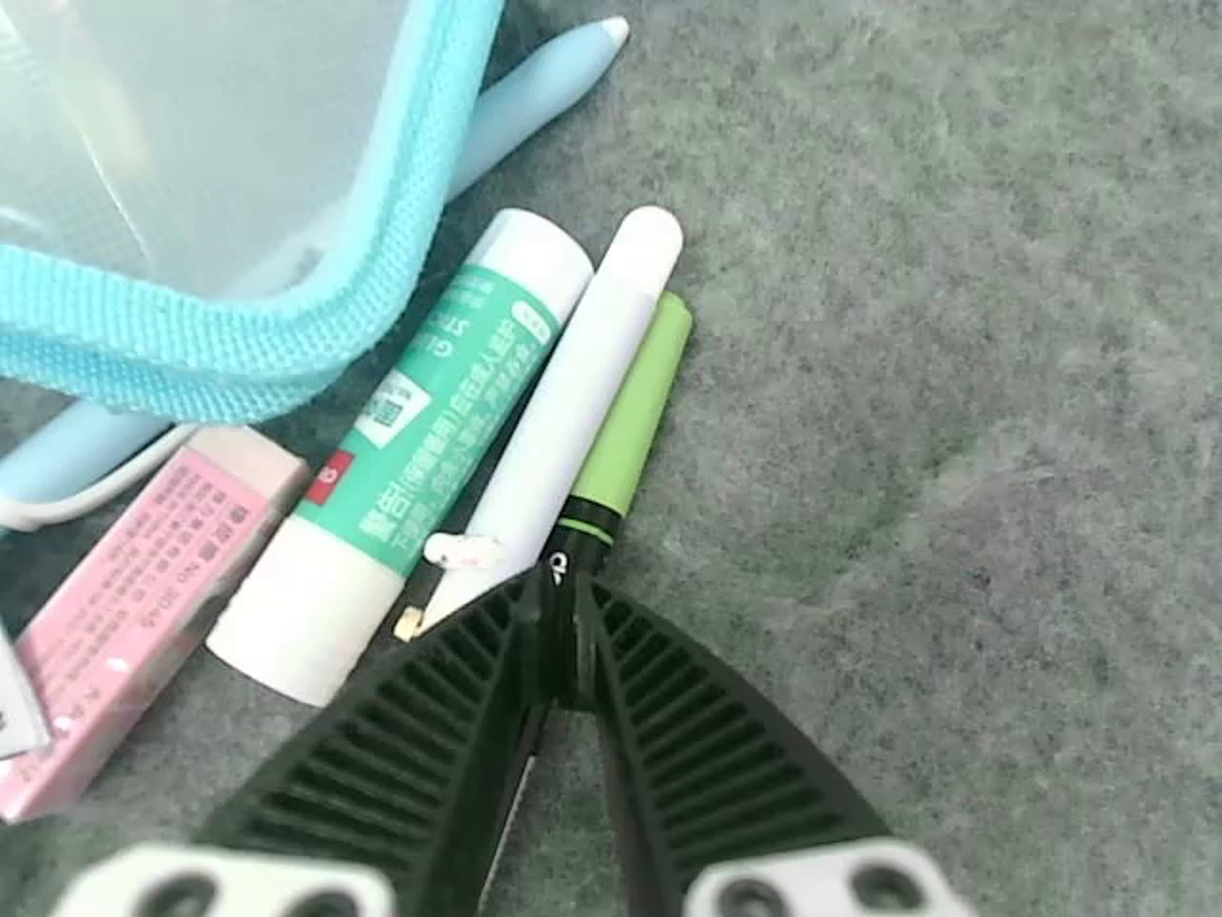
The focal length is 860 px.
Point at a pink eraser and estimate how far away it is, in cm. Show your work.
Location: (134, 612)
Edge pixels: (69, 577), (182, 664)
Span in pixels = √((182 - 69)² + (664 - 577)²) = 143 px
True span ≈ 2.1 cm
Depth = focal length · true span / span in pixels = 860 · 2.1 / 143 = 12.6 cm
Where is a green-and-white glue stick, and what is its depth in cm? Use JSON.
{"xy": [430, 461], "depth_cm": 13.7}
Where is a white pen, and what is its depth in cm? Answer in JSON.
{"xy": [575, 402], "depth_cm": 14.4}
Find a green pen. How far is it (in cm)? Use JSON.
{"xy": [640, 402], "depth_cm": 15.0}
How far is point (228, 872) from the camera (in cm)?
7.1
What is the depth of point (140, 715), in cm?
13.1
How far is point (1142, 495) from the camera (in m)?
0.176
